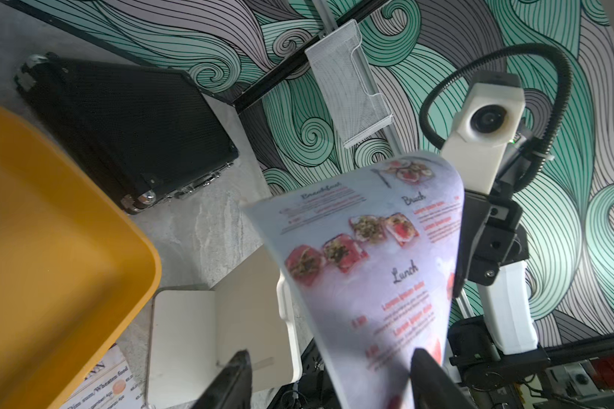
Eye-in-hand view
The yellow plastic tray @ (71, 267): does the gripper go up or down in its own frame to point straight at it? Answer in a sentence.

In the tool frame, the vertical direction toward the yellow plastic tray @ (71, 267) is down.

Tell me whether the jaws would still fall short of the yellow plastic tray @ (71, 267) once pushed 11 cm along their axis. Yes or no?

Yes.

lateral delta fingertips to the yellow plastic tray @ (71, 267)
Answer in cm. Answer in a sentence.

Measured left/right from the fingertips, the yellow plastic tray @ (71, 267) sits 31.3 cm left.

